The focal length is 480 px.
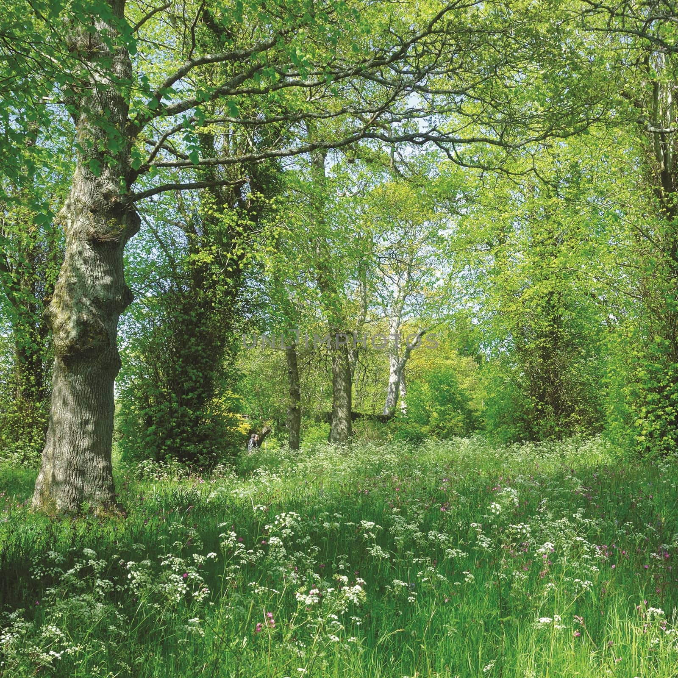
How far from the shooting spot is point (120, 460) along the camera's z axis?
451 inches

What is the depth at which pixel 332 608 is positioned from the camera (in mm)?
2850

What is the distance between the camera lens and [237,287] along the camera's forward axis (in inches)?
468

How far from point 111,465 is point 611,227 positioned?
13.9m

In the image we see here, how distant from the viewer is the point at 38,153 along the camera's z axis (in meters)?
6.19

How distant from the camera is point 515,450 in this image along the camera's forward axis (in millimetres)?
13219

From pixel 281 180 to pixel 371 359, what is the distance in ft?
29.9

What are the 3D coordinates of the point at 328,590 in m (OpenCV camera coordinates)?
(-0.06, 1.53, 2.89)

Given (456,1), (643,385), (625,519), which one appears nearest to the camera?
(625,519)

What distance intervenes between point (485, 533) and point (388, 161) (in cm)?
928

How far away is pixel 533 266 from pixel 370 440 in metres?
8.89

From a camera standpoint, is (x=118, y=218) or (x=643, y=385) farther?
(x=643, y=385)

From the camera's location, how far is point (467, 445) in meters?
14.2

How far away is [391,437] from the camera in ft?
66.7

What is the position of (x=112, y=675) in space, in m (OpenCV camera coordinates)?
(-1.09, 1.63, 2.30)

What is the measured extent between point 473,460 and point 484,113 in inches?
287

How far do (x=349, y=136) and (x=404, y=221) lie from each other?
1533 cm

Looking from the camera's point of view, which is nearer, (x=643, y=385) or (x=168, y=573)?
(x=168, y=573)

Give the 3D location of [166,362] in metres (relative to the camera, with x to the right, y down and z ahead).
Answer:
(-4.09, 0.55, 11.27)

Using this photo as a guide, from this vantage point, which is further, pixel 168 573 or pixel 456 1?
pixel 456 1

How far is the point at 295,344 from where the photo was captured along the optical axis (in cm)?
1691

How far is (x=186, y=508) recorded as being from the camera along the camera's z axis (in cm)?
614

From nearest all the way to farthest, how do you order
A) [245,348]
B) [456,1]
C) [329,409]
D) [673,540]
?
[673,540]
[456,1]
[245,348]
[329,409]
